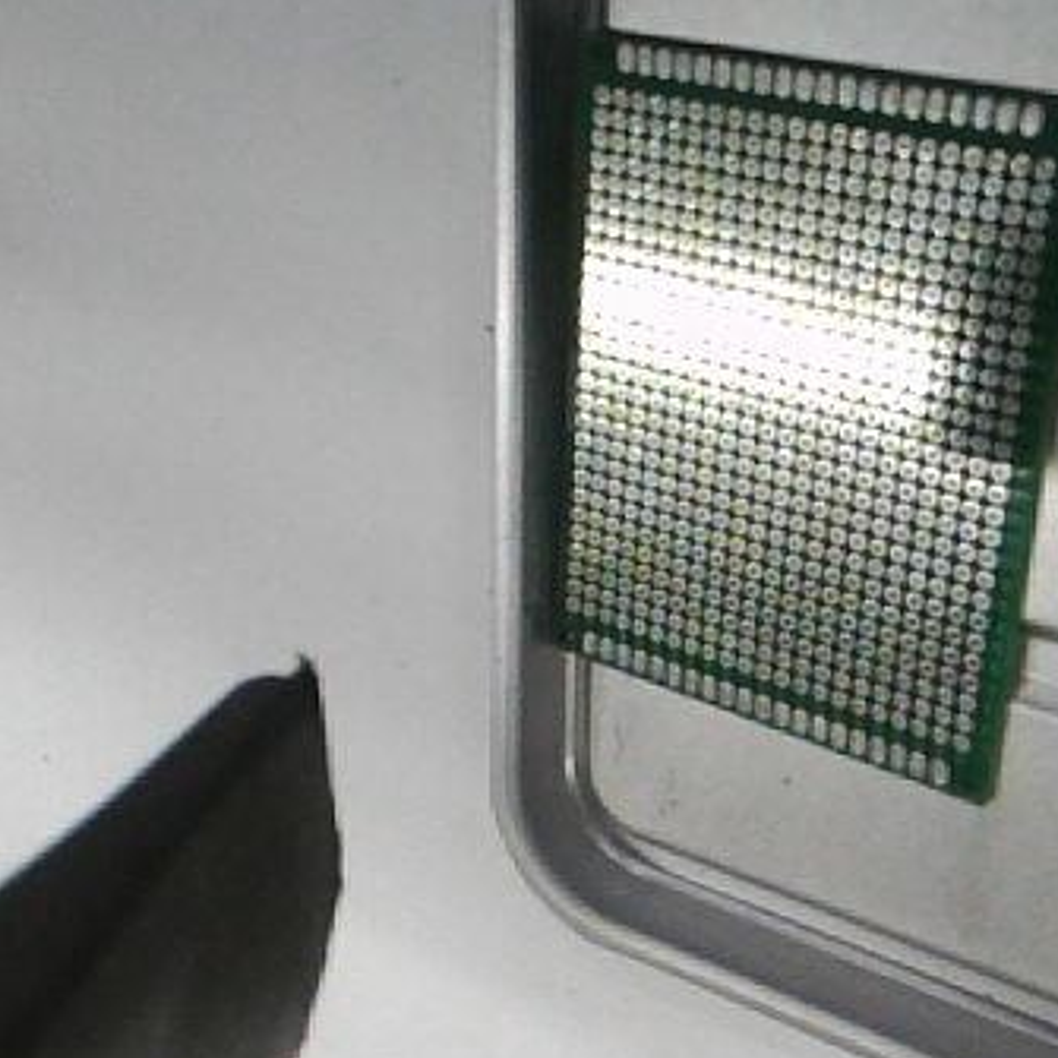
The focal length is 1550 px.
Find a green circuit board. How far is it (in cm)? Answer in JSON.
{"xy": [835, 279], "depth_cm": 17.0}
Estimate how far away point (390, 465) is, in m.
0.217
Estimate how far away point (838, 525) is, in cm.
17.8
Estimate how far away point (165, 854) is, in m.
0.087
